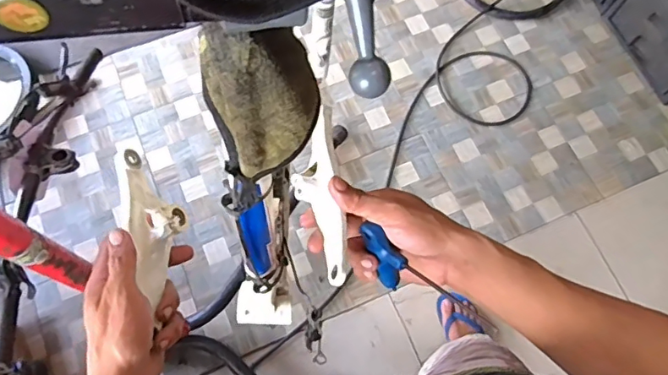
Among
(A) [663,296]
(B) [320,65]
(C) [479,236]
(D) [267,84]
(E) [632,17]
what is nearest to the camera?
(D) [267,84]

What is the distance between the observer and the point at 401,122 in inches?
64.29

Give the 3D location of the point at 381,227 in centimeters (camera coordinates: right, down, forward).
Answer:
(4.2, 3.6, 46.8)

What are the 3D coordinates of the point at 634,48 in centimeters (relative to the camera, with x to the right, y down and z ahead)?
(97.1, -44.9, 170.2)

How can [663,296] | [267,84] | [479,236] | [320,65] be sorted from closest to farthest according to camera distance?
[267,84] < [479,236] < [320,65] < [663,296]

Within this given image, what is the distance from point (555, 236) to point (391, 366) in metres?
0.593

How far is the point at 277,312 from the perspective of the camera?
0.715 m

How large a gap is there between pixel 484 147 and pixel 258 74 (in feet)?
4.530

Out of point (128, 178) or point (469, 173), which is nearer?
point (128, 178)

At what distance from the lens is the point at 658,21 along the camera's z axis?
153.7 centimetres

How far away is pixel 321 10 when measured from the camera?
1010 millimetres

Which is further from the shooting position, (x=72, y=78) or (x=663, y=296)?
(x=663, y=296)

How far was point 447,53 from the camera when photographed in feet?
5.449

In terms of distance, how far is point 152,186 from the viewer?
1558 millimetres

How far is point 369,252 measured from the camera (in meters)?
0.486

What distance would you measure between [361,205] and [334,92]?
1.244 meters

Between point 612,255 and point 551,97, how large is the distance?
1.696 ft

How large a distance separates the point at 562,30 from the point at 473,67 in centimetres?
33.9

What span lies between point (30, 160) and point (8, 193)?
0.262 ft

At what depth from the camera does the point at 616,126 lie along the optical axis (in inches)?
64.21

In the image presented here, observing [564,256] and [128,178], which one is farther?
[564,256]

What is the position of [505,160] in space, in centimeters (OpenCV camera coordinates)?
(50.9, -7.9, 156.7)

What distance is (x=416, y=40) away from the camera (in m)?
1.727
